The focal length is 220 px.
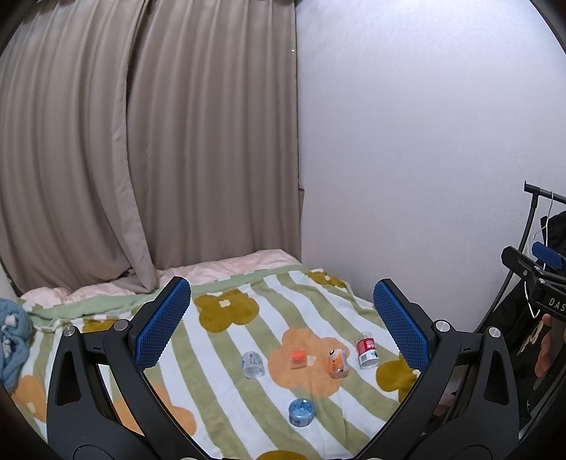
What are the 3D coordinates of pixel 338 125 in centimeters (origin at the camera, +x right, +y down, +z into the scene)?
(26.2, -48.4, 90.7)

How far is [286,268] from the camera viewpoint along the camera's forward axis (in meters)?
1.123

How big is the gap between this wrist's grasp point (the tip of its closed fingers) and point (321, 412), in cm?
55.5

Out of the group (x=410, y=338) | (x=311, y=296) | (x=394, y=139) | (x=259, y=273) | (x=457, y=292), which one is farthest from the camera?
(x=259, y=273)

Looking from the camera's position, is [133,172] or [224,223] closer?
[133,172]

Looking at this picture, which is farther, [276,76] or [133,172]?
[276,76]

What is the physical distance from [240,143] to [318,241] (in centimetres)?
67.8

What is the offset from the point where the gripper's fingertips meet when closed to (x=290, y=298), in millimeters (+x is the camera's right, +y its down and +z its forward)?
(39, 248, 725)

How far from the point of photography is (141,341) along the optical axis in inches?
2.41

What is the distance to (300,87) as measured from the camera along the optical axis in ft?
3.456

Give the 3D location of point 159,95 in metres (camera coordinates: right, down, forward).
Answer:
(-0.590, -0.646, 0.780)

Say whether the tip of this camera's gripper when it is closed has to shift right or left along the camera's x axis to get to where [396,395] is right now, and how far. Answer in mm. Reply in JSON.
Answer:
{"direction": "right", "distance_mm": 337}

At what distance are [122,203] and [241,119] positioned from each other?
27.63 inches

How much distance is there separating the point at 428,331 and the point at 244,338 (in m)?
0.743

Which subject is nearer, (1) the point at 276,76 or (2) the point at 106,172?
(2) the point at 106,172

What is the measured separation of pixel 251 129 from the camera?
3.479 feet

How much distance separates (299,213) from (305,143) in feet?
1.357

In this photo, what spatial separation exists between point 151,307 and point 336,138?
102.1 centimetres

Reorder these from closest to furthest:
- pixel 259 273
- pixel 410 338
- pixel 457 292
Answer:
pixel 410 338 → pixel 457 292 → pixel 259 273

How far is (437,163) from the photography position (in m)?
0.568

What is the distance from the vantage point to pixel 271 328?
2.412ft

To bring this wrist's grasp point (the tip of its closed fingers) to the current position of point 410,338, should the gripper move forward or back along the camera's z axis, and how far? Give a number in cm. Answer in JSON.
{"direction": "back", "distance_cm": 6.0}

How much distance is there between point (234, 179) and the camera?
1.088 metres

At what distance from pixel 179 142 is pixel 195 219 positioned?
0.403 m

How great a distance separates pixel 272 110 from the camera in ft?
3.471

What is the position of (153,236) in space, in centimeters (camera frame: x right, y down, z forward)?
(-64.5, 3.7, 96.5)

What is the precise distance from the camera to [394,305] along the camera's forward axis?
0.086 meters
